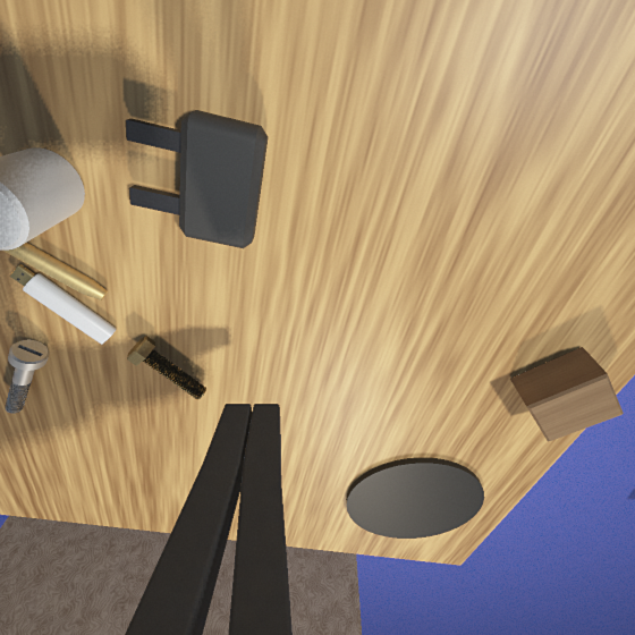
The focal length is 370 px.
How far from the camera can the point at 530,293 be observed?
0.166 m

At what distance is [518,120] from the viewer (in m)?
0.128

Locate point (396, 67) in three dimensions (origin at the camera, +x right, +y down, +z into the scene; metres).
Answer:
(0.025, -0.080, 0.120)

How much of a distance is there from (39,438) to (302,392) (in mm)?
164

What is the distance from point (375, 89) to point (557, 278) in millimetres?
109

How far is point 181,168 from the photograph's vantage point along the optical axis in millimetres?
127

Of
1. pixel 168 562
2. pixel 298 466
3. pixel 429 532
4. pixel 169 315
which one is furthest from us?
pixel 429 532

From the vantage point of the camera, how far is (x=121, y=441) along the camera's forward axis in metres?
0.226

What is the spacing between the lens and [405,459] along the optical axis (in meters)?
0.232

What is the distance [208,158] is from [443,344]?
13.1 cm

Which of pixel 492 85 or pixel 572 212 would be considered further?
pixel 572 212

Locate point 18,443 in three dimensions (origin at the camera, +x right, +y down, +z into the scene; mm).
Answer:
(-182, 77, 228)

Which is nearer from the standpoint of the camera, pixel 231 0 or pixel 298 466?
pixel 231 0

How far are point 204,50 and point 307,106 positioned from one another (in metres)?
0.036

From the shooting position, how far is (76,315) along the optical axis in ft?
0.546

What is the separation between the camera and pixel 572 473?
134.9cm

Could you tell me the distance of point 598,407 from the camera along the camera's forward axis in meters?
0.176
